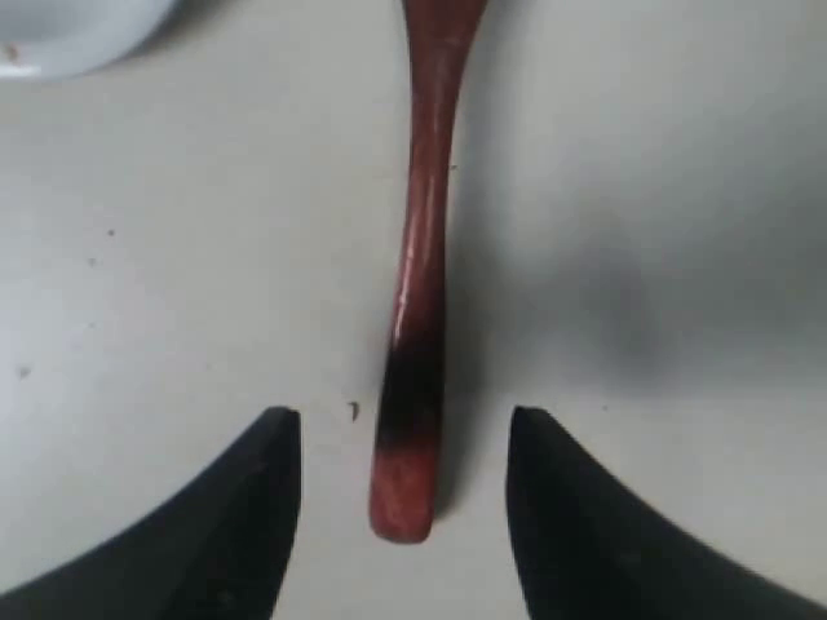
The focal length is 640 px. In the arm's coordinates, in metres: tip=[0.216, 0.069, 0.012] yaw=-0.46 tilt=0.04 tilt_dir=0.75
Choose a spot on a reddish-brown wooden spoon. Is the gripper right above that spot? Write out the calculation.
Reddish-brown wooden spoon: at (441, 25)
Going straight down, the gripper lands at: (406, 395)
Gap right in the picture ≈ 0.006 m
Gap up in the picture ≈ 0.076 m
Picture right, in the arm's axes = (cos(yaw), sin(yaw)) = (cos(-0.46), sin(-0.46)) = (0.896, -0.444)
Picture up, in the arm's axes = (-sin(yaw), cos(yaw)) = (0.444, 0.896)
Move = gap right × picture right + gap up × picture up = 0.006 × (0.896, -0.444) + 0.076 × (0.444, 0.896) = (0.039, 0.065) m
Target = tip + move = (0.216, 0.069) + (0.039, 0.065) = (0.255, 0.134) m
Distance to move = √(0.039² + 0.065²) = 0.076 m
Lined up (within 0.02 m)? 0.076 ≥ 0.02, so no
